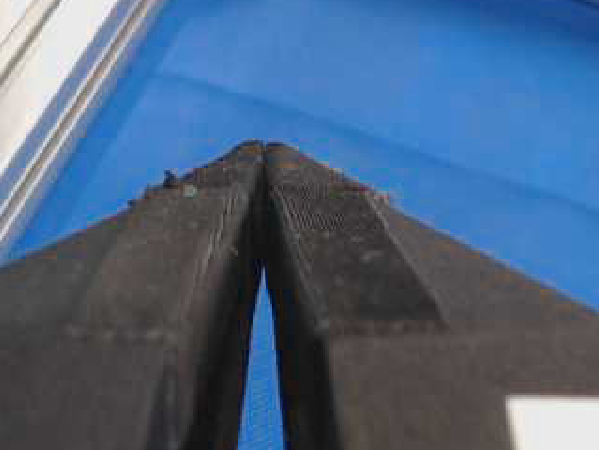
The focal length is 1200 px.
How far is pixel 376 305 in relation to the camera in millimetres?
83

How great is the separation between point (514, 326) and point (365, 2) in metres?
0.271

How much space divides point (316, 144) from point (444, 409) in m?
0.239

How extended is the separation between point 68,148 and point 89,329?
22.0 centimetres

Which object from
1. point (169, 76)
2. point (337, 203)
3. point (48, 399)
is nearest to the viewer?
point (48, 399)

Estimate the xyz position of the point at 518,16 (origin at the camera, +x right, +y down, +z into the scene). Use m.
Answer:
(0.063, -0.060, 0.342)

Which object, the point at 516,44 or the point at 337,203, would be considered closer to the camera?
the point at 337,203

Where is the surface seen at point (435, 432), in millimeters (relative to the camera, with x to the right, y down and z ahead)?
(7, 11, 66)

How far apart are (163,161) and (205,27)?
50 mm

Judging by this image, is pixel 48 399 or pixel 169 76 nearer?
pixel 48 399

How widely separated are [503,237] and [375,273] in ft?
0.679

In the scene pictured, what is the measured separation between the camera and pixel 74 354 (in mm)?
72

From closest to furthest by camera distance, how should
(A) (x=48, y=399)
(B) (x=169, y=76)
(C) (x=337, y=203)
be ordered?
1. (A) (x=48, y=399)
2. (C) (x=337, y=203)
3. (B) (x=169, y=76)

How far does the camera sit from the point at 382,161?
0.304 meters

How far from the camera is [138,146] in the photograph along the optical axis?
29.9 centimetres

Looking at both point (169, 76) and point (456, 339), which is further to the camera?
point (169, 76)

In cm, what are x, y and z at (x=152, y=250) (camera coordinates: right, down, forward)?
(-1.2, 0.2, 9.6)

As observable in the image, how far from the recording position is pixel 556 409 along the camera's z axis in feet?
0.222

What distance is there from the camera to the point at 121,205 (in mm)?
287

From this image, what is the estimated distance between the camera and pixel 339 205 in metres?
0.114

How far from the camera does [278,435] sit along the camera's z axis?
0.252 metres

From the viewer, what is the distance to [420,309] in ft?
0.268

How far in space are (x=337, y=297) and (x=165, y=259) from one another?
0.64 inches
